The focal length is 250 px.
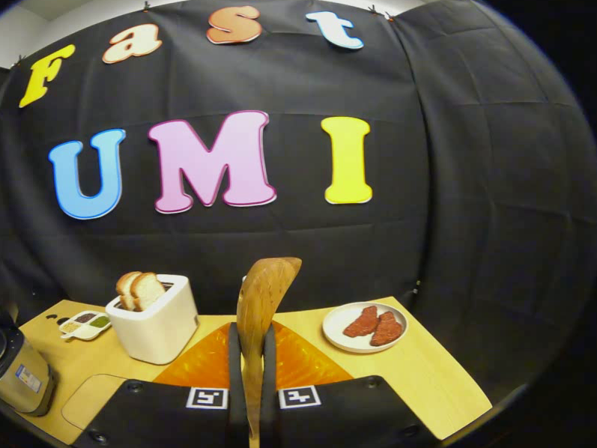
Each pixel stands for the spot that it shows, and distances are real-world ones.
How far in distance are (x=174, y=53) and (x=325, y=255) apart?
0.97 m

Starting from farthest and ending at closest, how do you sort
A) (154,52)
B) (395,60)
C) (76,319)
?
(395,60) > (154,52) > (76,319)

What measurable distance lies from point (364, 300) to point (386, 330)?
385 mm

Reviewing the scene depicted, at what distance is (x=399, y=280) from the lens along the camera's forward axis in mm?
895

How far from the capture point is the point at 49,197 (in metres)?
0.48

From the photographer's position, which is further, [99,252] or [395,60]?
[395,60]

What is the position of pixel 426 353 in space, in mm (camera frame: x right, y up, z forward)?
(297, -312, 394)

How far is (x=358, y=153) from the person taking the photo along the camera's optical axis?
30.00 inches

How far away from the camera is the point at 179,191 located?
2.125 ft

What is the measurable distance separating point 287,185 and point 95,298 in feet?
2.71

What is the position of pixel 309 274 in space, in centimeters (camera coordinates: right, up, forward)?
(4.1, -19.1, 78.7)

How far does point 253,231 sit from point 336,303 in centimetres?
43.2

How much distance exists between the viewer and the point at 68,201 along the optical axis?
0.52 metres

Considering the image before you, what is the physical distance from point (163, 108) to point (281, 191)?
1.604 feet

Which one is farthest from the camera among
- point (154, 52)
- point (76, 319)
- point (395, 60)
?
point (395, 60)

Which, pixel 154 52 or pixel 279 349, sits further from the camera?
pixel 154 52

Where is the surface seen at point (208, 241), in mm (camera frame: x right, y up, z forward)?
(-272, -63, 692)

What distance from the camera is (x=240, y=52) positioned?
2.009 ft

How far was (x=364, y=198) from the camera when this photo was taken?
792mm

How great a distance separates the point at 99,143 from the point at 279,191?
630 millimetres

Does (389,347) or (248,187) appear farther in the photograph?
(248,187)

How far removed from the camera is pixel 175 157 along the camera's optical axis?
24.68 inches

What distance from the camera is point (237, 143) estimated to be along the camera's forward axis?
666mm
